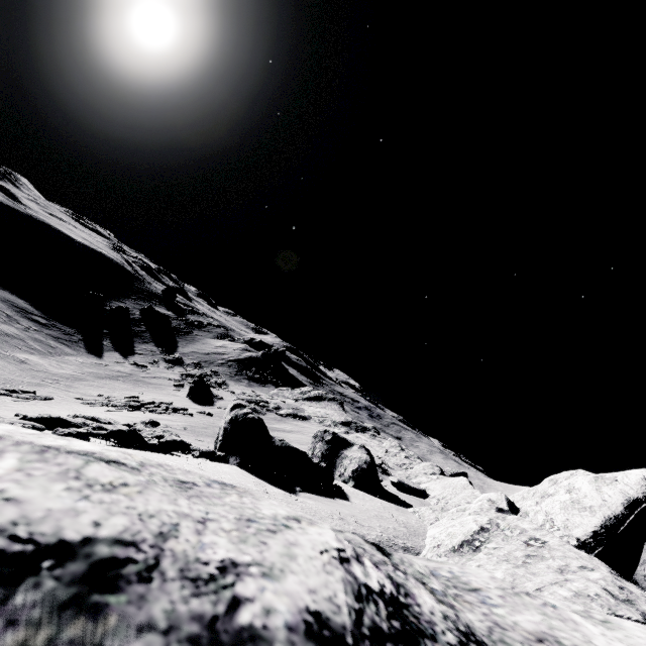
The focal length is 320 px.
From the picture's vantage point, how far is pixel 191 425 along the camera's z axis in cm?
2025

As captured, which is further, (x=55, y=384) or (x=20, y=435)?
(x=55, y=384)

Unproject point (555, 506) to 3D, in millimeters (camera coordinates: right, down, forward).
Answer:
(2923, 2302, 4059)

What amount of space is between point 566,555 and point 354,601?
4.14 meters

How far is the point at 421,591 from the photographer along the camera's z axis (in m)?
0.55

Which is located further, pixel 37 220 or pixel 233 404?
pixel 37 220

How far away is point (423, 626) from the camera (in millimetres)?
435

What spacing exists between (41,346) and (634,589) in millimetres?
45232

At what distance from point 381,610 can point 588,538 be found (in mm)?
4695

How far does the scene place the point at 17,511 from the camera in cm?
33

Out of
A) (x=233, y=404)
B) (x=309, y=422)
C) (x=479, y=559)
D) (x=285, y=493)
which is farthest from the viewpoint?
(x=309, y=422)

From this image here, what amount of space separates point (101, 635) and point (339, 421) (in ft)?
109

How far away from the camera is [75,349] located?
37781mm

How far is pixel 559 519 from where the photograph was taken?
3.88 m

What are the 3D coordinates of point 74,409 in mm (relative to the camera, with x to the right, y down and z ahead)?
(-15478, 5369, 20094)

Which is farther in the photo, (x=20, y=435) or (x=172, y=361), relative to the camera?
(x=172, y=361)

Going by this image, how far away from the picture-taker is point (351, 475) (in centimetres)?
1073

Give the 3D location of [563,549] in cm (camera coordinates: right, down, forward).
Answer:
(246, 232, 330)

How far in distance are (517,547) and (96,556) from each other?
452 centimetres

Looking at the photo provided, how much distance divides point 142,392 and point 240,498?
35299mm

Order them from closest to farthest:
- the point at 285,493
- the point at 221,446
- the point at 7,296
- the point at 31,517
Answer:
the point at 31,517, the point at 285,493, the point at 221,446, the point at 7,296

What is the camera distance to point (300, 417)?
3225cm

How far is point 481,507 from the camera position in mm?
4566
